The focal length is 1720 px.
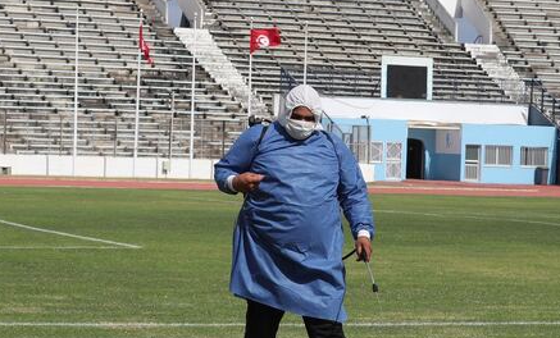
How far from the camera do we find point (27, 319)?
585 inches

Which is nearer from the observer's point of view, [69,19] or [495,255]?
[495,255]

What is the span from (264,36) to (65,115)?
8614 millimetres

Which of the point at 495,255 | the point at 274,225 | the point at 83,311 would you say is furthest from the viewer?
the point at 495,255

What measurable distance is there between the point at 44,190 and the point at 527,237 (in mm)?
22708

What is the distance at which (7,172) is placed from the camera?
211ft

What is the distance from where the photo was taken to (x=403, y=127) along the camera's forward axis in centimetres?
7512

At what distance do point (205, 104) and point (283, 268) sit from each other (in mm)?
62960

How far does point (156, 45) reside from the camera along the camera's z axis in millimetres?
77579

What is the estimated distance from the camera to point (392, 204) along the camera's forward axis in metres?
46.6

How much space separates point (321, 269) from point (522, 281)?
35.9 ft

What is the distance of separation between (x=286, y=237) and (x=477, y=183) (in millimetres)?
66093

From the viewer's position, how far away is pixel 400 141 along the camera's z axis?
74823 millimetres

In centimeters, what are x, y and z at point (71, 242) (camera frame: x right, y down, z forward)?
(-313, 110, 2593)

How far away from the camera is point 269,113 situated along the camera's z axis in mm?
75254

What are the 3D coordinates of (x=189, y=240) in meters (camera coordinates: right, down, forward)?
(-1.46, 1.14, 27.61)

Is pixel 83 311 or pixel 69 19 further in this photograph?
pixel 69 19

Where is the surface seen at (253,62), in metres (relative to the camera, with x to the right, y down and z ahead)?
(-1.22, -4.84, 77.92)

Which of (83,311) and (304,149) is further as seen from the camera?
(83,311)

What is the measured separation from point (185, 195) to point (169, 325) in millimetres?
35194

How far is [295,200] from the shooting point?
395 inches

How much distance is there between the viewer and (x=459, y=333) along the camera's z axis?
47.7ft

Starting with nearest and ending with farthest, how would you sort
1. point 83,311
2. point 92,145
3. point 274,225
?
point 274,225, point 83,311, point 92,145
